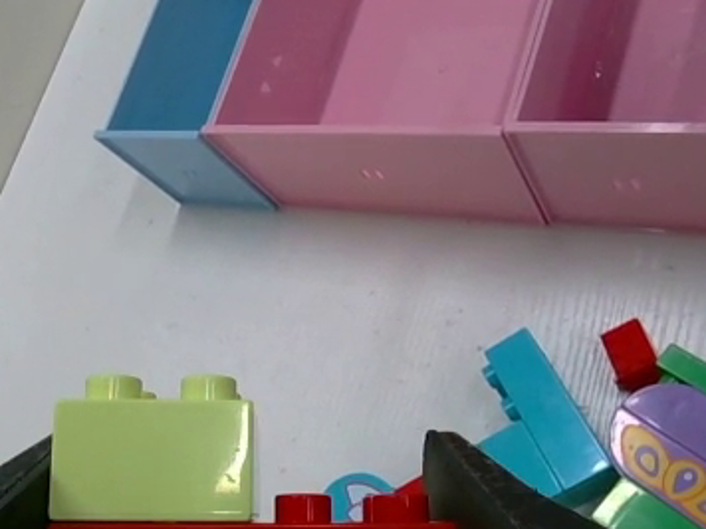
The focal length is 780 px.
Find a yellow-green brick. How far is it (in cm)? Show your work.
Pixel: (135, 456)
Edge pixels: (52, 448), (252, 448)
Size in pixels = 252 - 52 = 200 px
Actual size: about 3.1 cm
Depth = focal length * actual size / size in pixels = 780 * 3.1 / 200 = 12.1 cm
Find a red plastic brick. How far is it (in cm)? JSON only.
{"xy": [629, 351], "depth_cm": 29.6}
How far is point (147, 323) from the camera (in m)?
0.452
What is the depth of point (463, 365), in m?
0.346
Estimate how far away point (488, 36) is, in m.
0.393
